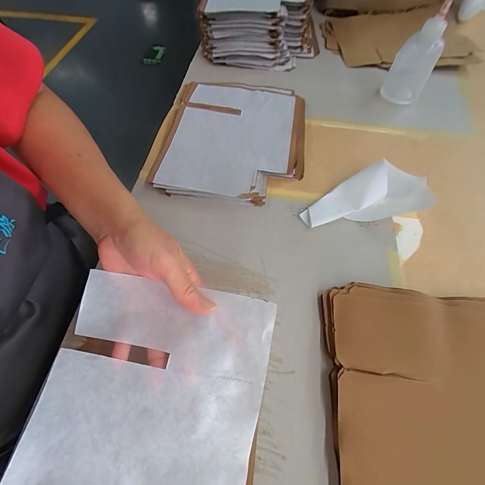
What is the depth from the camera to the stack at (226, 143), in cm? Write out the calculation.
Opposite edges: (150, 171), (304, 171)
Real size across the line of sight ≈ 24.8 cm
Apparent size = 304 − 150 = 154 px
Focal length ≈ 260 px
Depth = focal length × real size / apparent size = 260 × 24.8 / 154 = 41.9 cm
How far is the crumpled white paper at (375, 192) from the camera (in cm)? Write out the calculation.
Opposite edges: (299, 216), (429, 188)
Real size across the line of sight ≈ 18.6 cm
Apparent size = √((429 − 299)² + (216 − 188)²) = 133 px
Depth = focal length × real size / apparent size = 260 × 18.6 / 133 = 36.4 cm
